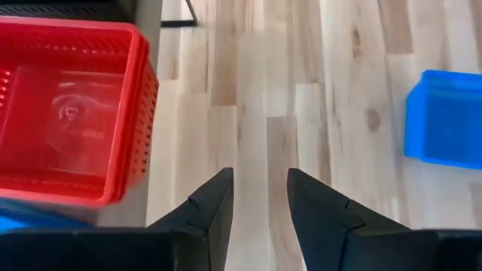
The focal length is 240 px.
In the picture, is moving to the black basket at (116, 10) from the centre a move towards or away from the right edge? Away from.
Imagine wiping the image blank with a sideways stroke beginning at the left border. Does the blue basket at (444, 100) vanish ahead of the centre point? No.
To get the black basket at (116, 10) more centred, should the arm rotate the camera a bit right? No.
